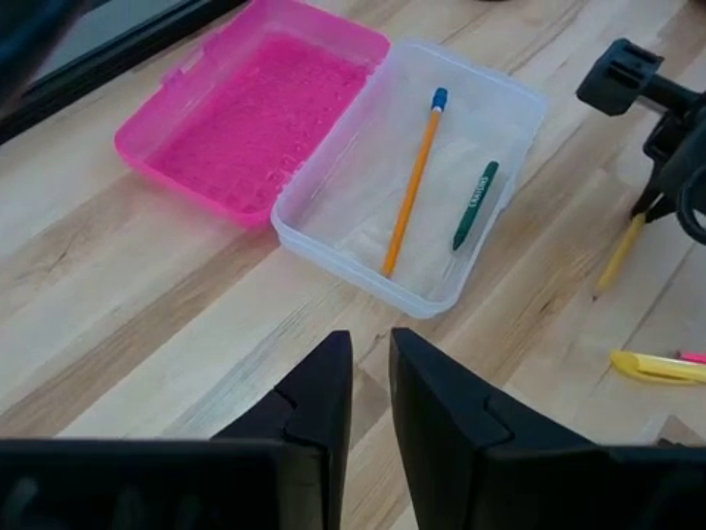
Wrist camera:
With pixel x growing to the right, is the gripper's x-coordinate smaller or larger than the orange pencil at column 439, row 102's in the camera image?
Smaller

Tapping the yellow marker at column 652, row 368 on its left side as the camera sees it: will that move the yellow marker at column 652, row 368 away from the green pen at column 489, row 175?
Yes

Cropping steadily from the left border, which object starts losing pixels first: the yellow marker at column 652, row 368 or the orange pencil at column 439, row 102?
The orange pencil

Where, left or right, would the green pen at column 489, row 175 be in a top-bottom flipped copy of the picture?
Right

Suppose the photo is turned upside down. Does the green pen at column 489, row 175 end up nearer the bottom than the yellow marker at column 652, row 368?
Yes

